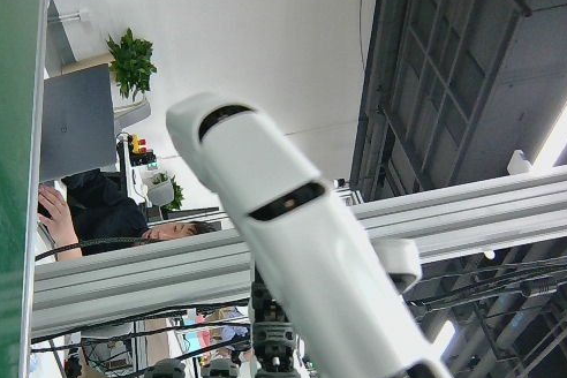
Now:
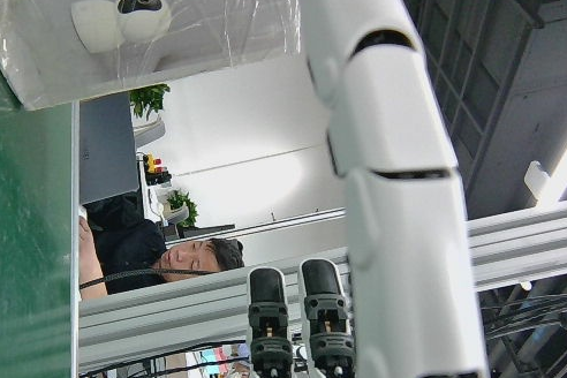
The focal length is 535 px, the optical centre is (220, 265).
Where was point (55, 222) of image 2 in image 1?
[12, 170]
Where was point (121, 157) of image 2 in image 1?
[101, 130]
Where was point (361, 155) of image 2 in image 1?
moved
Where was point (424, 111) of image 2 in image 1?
moved
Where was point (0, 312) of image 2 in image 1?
out of view
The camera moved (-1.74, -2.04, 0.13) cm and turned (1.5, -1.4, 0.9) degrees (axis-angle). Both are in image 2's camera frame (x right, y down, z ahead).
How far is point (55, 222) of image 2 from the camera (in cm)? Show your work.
In image 1: (12, 170)
Lens distortion: small
Corrected for the turn = (12, 170) rotated by (-1.5, 1.4, -0.9) degrees = (26, 188)
Disparity in y = 188 - 222 = -34 px
Pixels from centre = 188 - 265 = -77 px
Depth = (focal length * move down - pixels from centre * move ahead) / disparity = (535 * (-2.04) - (-77) * 0.13) / (-34) = (-1091.4 - (-10.01)) / (-34) = -1081.39 / (-34) = 31.8 cm
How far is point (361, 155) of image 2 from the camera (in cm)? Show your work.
In image 1: it moved, so can't triangulate
Estimated depth ~ 7.5 cm
